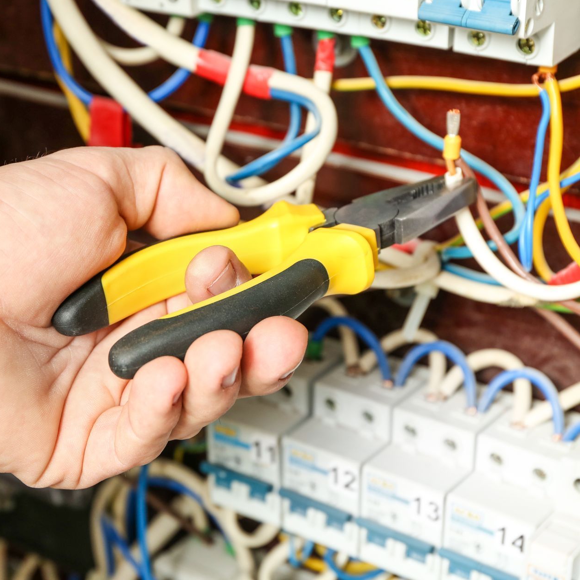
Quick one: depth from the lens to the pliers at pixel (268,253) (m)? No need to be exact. 0.55
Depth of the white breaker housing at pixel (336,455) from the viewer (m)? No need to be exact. 0.64
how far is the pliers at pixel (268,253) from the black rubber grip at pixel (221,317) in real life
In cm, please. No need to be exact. 6
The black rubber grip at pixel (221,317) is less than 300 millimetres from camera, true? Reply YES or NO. NO
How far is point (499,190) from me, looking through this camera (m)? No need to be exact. 0.59
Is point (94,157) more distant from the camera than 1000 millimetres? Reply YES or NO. NO
